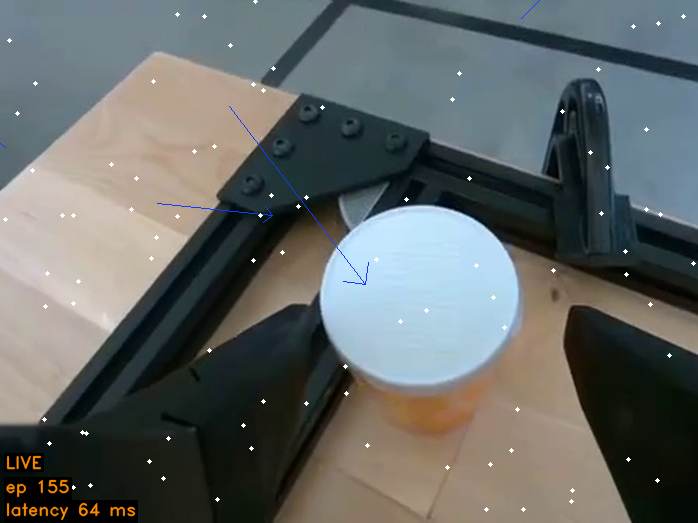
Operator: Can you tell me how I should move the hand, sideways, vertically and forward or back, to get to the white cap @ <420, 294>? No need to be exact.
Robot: Left by 3 millimetres, up by 6 millimetres, forward by 8 millimetres.
